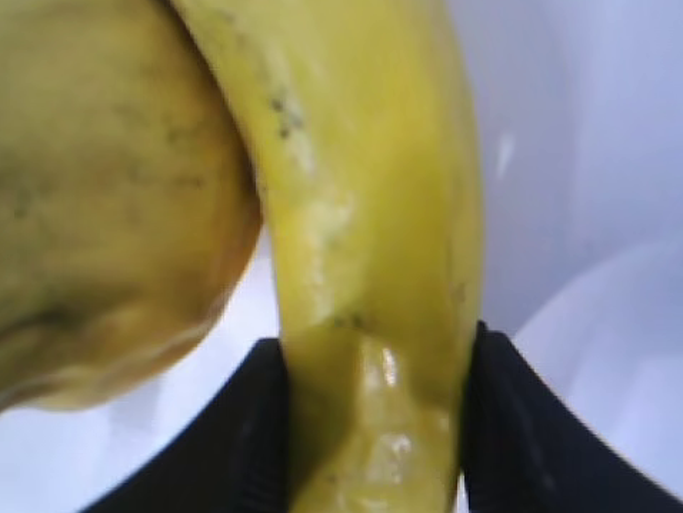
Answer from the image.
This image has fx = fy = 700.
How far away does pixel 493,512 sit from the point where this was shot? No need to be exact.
0.10 m.
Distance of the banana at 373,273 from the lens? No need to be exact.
0.09 m.
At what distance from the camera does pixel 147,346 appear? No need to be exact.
0.10 m.
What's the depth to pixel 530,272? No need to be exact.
0.13 m.
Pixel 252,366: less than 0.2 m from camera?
Yes.
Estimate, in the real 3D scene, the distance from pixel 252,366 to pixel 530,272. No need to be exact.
0.06 m.
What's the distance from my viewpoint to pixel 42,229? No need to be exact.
0.08 m.
